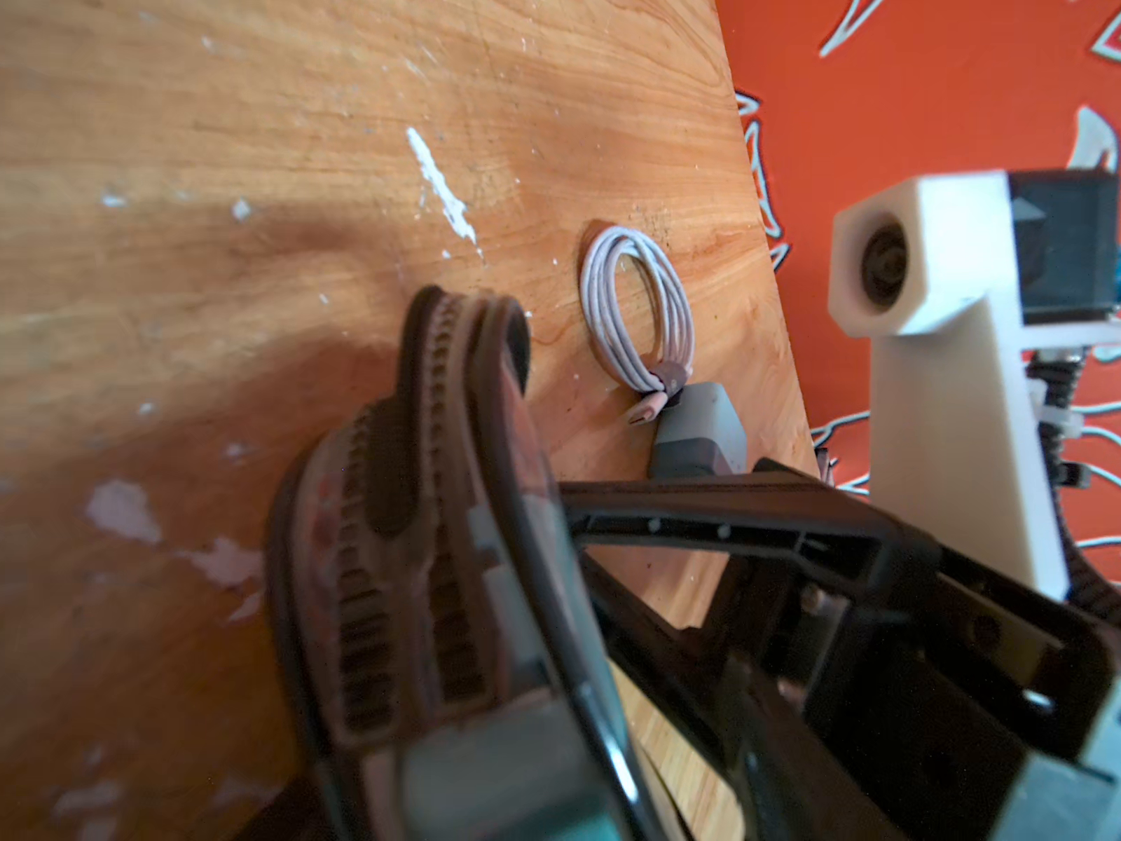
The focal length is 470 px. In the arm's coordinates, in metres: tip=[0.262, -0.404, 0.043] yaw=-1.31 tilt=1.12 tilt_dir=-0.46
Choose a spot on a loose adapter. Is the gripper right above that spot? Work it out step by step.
Loose adapter: pixel (698, 428)
Spot straight below the gripper: (481, 656)
Error right in the picture ≈ 0.084 m
Error up in the picture ≈ 0.063 m
Picture right, in the arm's axes = (cos(yaw), sin(yaw)) = (cos(-1.31), sin(-1.31)) = (0.258, -0.966)
Picture up, in the arm's axes = (-sin(yaw), cos(yaw)) = (0.966, 0.258)
Move = error right * picture right + error up * picture up = 0.084 * (0.258, -0.966) + 0.063 * (0.966, 0.258) = (0.083, -0.065) m
New position = tip + move = (0.262, -0.404) + (0.083, -0.065) = (0.345, -0.469) m
Distance to move = sqrt(0.083^2 + (-0.065)^2) = 0.105 m
Lined up (within 0.02 m)? 0.105 >= 0.02, so no
